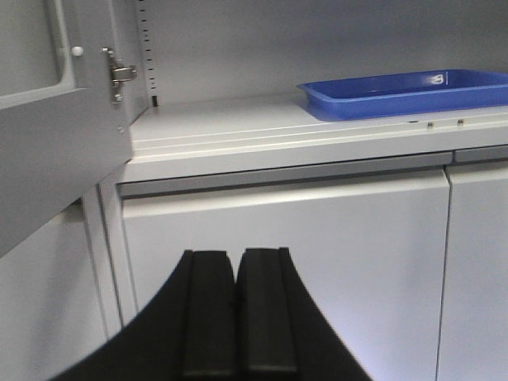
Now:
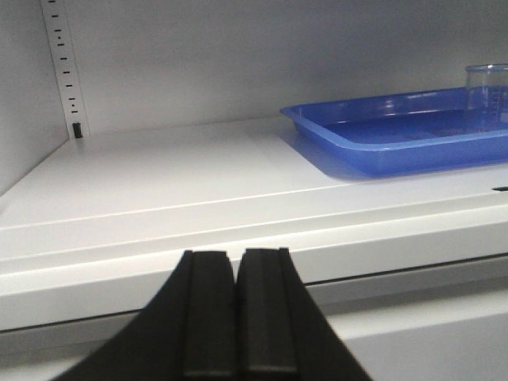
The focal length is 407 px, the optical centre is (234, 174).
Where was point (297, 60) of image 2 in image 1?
[312, 51]
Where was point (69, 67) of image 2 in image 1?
[152, 56]
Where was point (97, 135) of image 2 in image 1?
[167, 105]
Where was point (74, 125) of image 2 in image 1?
[153, 97]
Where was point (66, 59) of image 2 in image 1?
[150, 50]
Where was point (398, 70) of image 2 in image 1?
[389, 59]
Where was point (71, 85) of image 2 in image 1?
[152, 69]
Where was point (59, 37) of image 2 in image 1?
[146, 35]
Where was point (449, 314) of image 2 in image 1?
[377, 187]
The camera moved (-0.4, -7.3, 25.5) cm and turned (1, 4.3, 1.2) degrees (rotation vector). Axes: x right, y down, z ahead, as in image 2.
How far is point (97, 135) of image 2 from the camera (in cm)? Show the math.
In image 1: (167, 105)
Lens distortion: small
Corrected for the turn = (167, 105) rotated by (-1, -4.3, -1.2) degrees = (134, 113)
Shift in x = 134 - 97 = 37 px
Pixels from centre = 134 - 234 = -100 px
Depth = (focal length × move right - pixels from centre × move ahead) / shift = (407 × (-0.4) - (-100) × 25.5) / 37 = (-162.8 - (-2550)) / 37 = 2387.2 / 37 = 64.5 cm
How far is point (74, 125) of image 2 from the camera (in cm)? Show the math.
In image 1: (153, 97)
Lens distortion: small
Corrected for the turn = (153, 97) rotated by (-1, -4.3, -1.2) degrees = (119, 105)
Shift in x = 119 - 74 = 45 px
Pixels from centre = 119 - 234 = -115 px
Depth = (focal length × move right - pixels from centre × move ahead) / shift = (407 × (-0.4) - (-115) × 25.5) / 45 = (-162.8 - (-2932.5)) / 45 = 2769.7 / 45 = 61.5 cm
